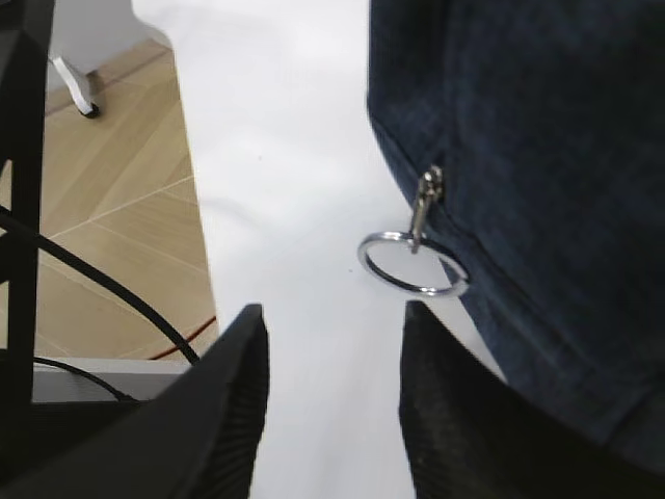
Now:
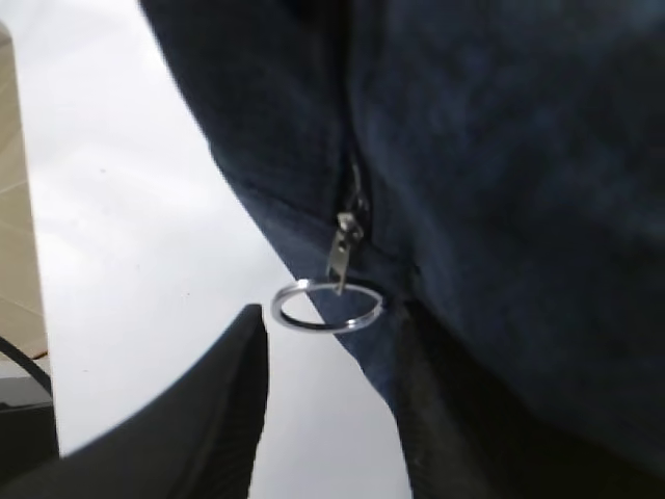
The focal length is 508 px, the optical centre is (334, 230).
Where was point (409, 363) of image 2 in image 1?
on the gripper
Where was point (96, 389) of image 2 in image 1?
hidden
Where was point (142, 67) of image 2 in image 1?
[292, 56]
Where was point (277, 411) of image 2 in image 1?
hidden
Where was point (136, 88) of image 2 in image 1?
[286, 76]
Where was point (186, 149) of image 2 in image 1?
[336, 128]
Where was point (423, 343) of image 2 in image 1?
on the gripper
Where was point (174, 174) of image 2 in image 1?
[325, 151]
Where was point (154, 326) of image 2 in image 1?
[311, 292]
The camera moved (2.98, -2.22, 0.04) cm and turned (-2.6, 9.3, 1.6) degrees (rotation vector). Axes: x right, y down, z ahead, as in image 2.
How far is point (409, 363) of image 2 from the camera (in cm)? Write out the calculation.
In image 1: it moves with the camera, so can't triangulate
Estimated depth ≈ 10.7 cm
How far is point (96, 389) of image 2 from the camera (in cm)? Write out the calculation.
In image 1: hidden, so can't triangulate
Estimated depth ≈ 19.9 cm
